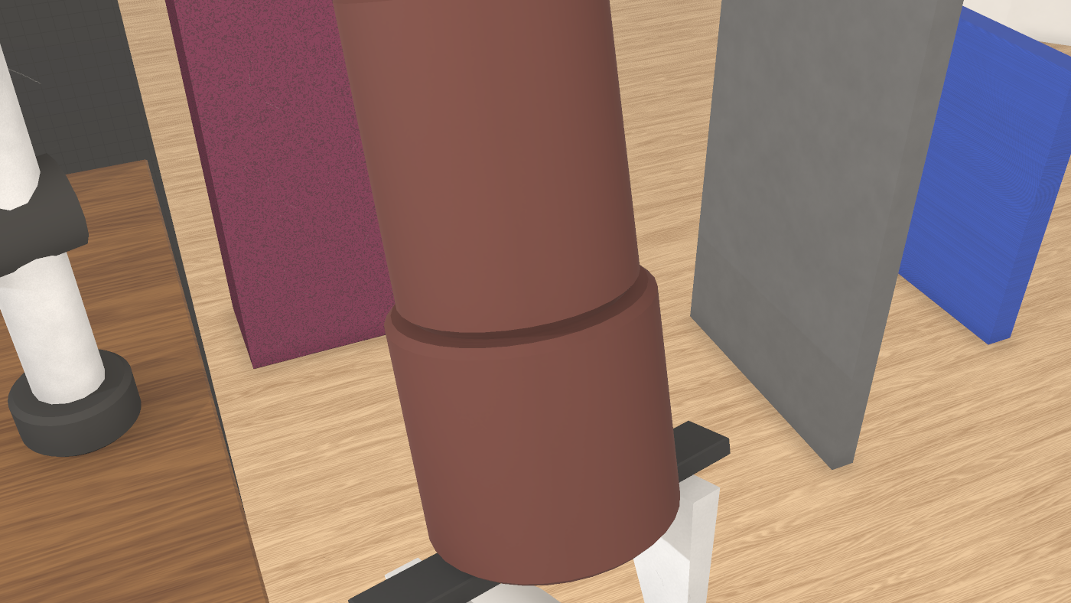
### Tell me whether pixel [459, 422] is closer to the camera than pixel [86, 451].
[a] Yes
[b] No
a

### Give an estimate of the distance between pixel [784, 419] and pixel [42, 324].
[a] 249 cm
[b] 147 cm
b

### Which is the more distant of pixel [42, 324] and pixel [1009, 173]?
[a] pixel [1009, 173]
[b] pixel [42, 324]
a

